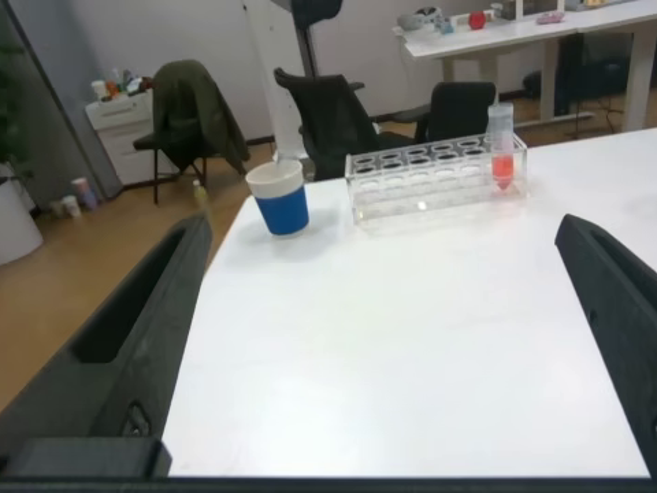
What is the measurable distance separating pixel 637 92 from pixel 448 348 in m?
1.865

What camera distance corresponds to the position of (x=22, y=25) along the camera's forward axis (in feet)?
8.582

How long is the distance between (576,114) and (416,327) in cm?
289.8

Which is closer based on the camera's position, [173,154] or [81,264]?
[81,264]

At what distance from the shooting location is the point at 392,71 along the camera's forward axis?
3.288 metres

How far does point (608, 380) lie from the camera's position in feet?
1.074

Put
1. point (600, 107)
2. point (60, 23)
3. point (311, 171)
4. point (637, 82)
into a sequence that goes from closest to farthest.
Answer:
point (637, 82) < point (311, 171) < point (600, 107) < point (60, 23)

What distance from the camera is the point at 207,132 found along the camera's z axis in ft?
8.716

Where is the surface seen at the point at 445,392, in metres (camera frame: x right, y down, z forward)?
(0.094, 0.117, 0.351)

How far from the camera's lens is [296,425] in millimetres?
357

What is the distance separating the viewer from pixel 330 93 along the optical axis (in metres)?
1.195

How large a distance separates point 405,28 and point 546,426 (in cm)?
240.0

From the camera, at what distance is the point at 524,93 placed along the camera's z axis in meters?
3.264

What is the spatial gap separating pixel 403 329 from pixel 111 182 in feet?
10.513

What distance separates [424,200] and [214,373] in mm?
363

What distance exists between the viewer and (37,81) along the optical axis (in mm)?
2724

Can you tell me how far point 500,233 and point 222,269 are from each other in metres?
0.356

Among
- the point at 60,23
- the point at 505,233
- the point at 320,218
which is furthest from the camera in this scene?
the point at 60,23

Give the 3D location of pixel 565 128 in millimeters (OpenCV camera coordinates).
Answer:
(1439, -717, 2593)

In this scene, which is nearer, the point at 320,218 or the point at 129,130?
the point at 320,218

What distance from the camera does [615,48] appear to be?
288.4 cm

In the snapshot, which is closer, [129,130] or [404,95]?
[129,130]

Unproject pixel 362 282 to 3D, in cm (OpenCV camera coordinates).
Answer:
(3.8, 4.1, 49.9)
